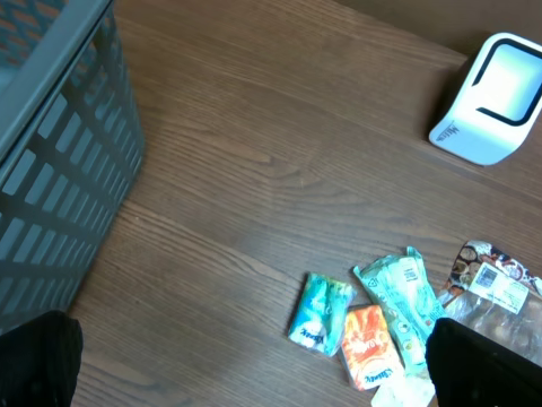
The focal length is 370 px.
* **the white barcode scanner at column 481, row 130 lateral offset from the jaws (centimeters; count right as positive):** 26
* **TCP aim correction toward the grey slatted basket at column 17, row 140 (centimeters; use signs: + is right and up):** -10, 3
* **forward reach from the jaw tips to the grey slatted basket (centimeters):** 9
* **the orange packet L/R of the fingertips:** right
